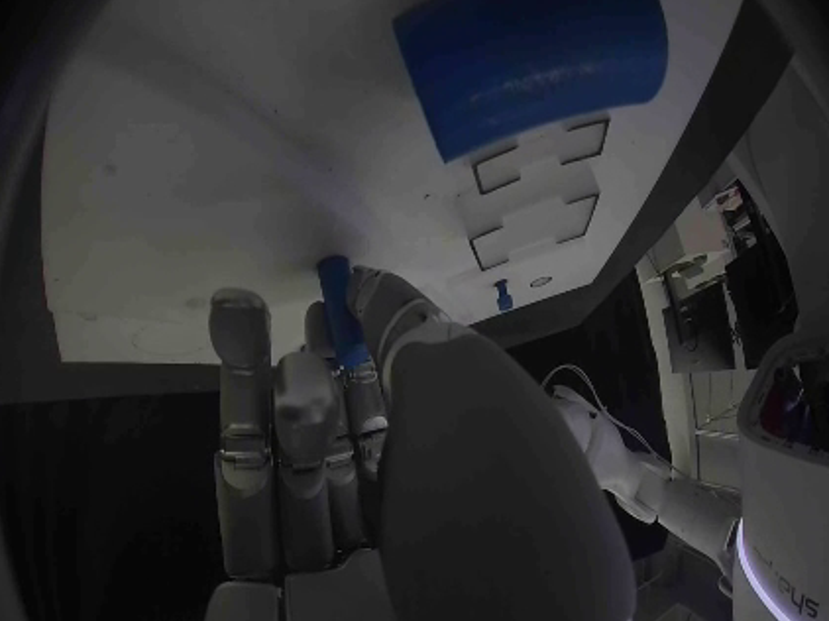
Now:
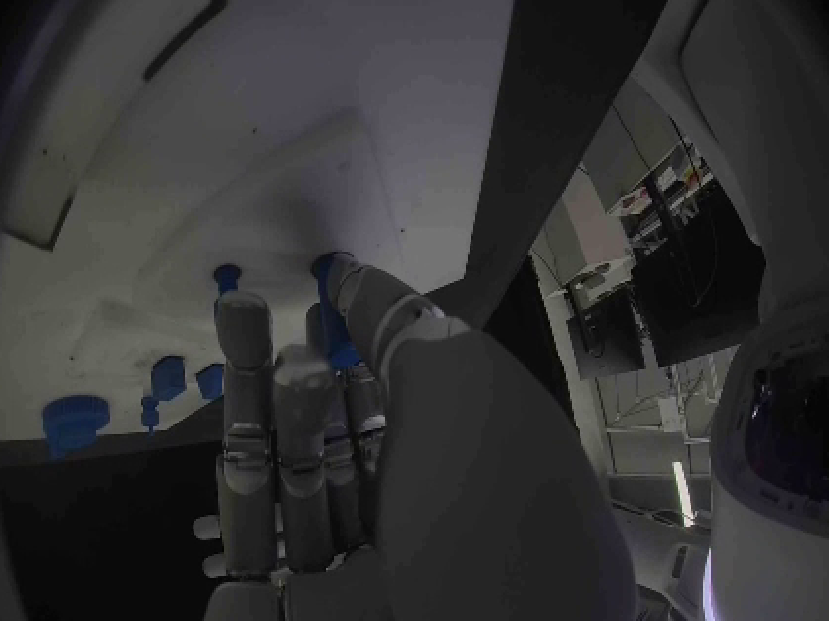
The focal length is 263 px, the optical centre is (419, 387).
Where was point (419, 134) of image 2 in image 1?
[597, 234]
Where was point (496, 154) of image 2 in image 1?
[625, 234]
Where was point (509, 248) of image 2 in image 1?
[622, 266]
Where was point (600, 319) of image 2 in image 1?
[695, 311]
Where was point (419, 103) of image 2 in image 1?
[601, 226]
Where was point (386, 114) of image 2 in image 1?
[588, 230]
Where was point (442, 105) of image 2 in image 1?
[609, 225]
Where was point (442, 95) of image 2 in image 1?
[610, 222]
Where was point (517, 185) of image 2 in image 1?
[632, 242]
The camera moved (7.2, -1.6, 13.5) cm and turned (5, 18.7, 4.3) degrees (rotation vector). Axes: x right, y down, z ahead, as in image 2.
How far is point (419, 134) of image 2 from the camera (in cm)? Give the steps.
In image 1: (597, 234)
Lens distortion: too large to triangulate
Depth by eye ≈ 7.9 cm
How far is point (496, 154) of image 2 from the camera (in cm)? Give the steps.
In image 1: (625, 234)
Lens distortion: too large to triangulate
Depth by eye ≈ 10.0 cm
